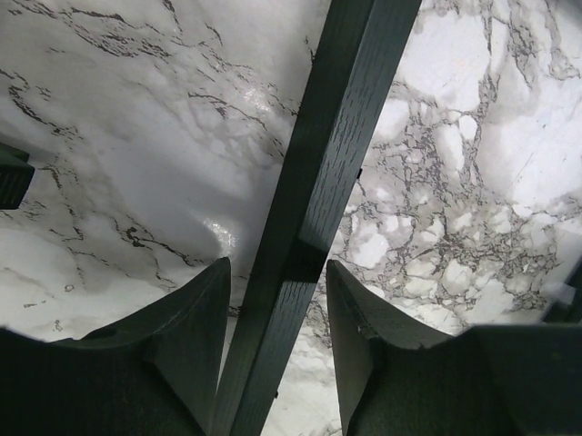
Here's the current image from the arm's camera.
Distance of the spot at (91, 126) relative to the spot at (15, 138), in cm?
about 2.0 cm
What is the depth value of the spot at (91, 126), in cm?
about 11.2 cm
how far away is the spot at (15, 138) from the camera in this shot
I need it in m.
about 0.104 m
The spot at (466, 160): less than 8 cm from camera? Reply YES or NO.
NO
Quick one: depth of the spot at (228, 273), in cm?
about 14.1 cm
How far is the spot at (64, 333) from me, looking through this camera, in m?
about 0.139 m
